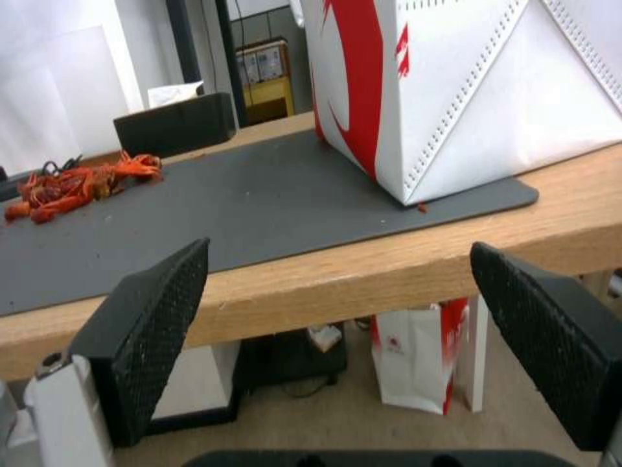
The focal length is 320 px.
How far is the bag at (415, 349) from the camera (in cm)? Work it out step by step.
Real size ~ 25.7 cm
Opposite edges: (372, 341), (457, 357)
Apparent size = sqrt((457 - 372)**2 + (357 - 341)**2) = 86 px
Depth = focal length * real size / apparent size = 320 * 25.7 / 86 = 95.6 cm
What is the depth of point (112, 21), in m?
0.73
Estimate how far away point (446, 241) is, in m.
0.18
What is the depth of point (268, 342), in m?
1.30
